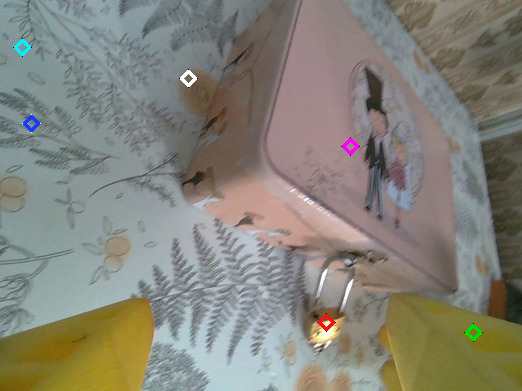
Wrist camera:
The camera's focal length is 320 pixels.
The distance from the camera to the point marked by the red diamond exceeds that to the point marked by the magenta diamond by 3.9 cm.
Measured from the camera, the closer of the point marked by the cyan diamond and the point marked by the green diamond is the point marked by the green diamond.
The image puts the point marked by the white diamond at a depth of 23.8 cm.
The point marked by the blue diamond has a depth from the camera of 16.5 cm.
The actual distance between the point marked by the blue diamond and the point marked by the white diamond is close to 11.1 cm.
